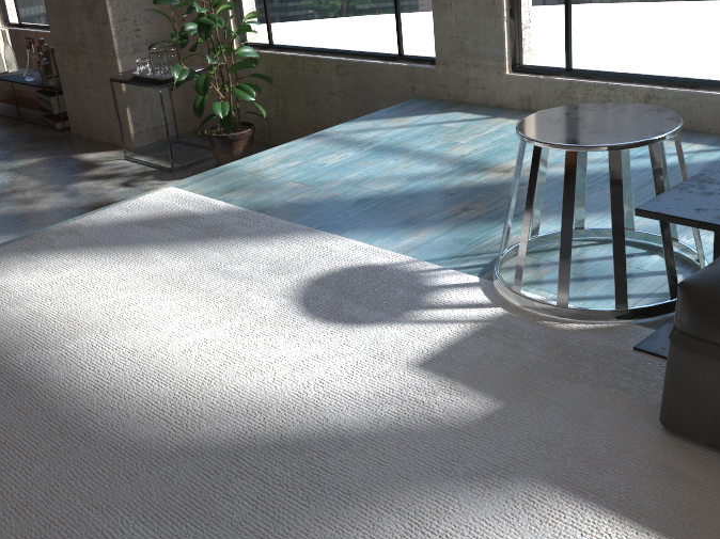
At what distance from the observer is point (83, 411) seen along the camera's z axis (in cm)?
243

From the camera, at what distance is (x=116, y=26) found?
246 inches

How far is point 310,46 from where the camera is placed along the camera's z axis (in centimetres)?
583

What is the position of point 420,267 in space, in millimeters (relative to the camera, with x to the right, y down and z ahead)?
(193, -8, 3082)

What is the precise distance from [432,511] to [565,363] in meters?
0.68

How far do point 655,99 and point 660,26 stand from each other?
1.04 feet

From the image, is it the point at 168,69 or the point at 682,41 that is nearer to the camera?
the point at 682,41

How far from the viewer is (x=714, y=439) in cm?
205

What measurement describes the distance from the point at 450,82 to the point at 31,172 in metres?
2.99

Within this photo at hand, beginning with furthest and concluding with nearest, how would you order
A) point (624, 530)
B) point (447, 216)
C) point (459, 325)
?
point (447, 216) → point (459, 325) → point (624, 530)

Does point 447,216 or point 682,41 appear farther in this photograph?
point 682,41

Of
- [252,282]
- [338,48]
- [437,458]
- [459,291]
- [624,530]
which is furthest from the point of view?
[338,48]

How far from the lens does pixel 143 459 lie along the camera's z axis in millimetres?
2211

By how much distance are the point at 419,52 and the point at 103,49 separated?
243 cm

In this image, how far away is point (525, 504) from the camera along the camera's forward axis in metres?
1.95

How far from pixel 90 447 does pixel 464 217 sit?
67.0 inches

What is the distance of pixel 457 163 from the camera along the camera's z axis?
4056 millimetres

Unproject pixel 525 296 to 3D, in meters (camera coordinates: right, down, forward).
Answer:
(0.47, 0.07, 2.74)

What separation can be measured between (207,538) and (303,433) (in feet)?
1.30

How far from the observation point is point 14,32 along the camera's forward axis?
8.61 metres

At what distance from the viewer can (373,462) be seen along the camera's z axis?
6.95 feet

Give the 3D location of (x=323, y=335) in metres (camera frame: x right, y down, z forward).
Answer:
(-0.11, 0.19, 2.70)

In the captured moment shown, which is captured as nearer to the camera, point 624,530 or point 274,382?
point 624,530
